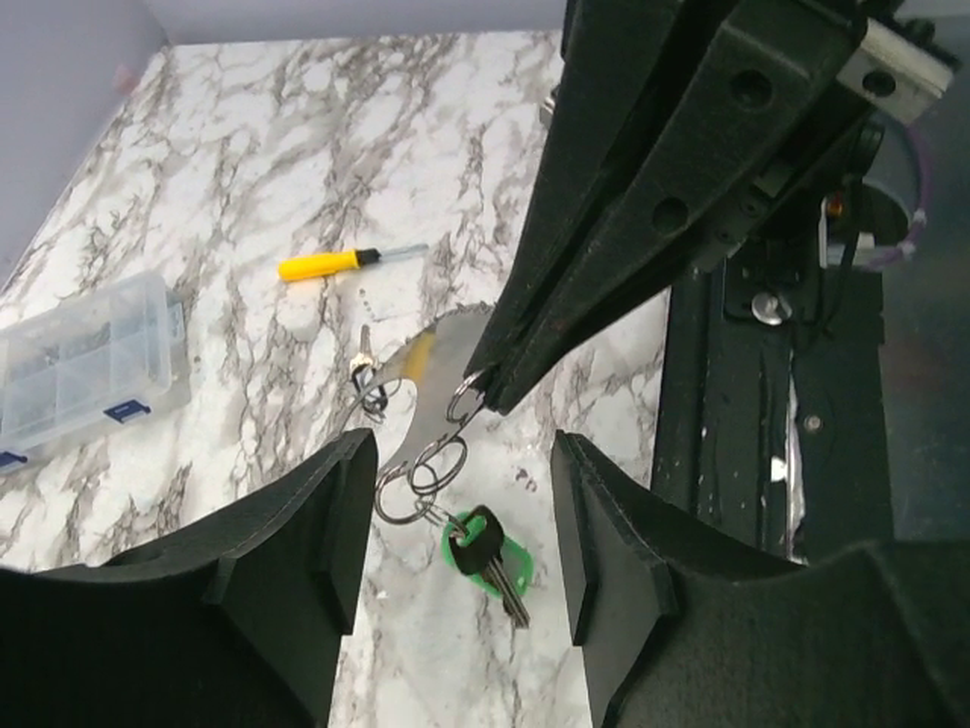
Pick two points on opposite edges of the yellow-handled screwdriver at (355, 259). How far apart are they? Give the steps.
True size ≈ 14.1 cm
Opposite edges: (280, 271), (426, 248)
Size in pixels = √((426 - 280)² + (271 - 248)²) = 148 px
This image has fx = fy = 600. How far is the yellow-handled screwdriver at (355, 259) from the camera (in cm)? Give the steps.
Depth = focal length × true size / size in pixels = 600 × 14.1 / 148 = 57.2 cm
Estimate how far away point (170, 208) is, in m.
0.66
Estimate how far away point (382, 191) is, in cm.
60.4
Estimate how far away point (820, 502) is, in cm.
39.7
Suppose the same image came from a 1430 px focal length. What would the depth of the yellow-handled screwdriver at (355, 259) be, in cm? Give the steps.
Depth = focal length × true size / size in pixels = 1430 × 14.1 / 148 = 136.2 cm
